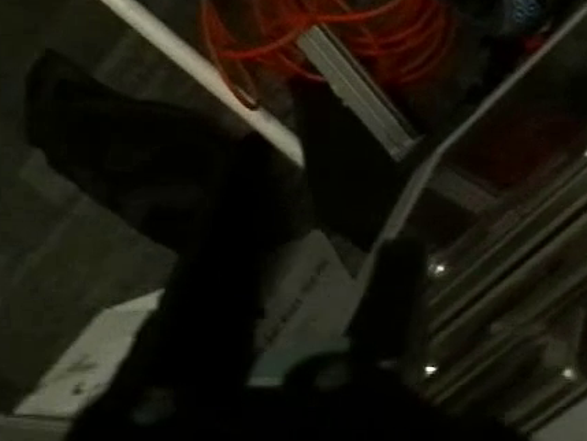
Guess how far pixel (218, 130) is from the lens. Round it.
Measured from the camera, pixel (218, 130) is 1.6m away.
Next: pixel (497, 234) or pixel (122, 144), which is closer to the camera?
Measured from the camera, the closer of pixel (497, 234) and pixel (122, 144) is pixel (497, 234).
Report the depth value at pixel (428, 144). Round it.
Pixel (428, 144) has a depth from the camera of 1.3m.
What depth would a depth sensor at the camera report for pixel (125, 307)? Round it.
The estimated depth of pixel (125, 307) from the camera is 1.8m.
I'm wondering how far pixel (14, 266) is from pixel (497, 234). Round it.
Going straight from pixel (497, 234) to pixel (14, 266) covers 1.4m.
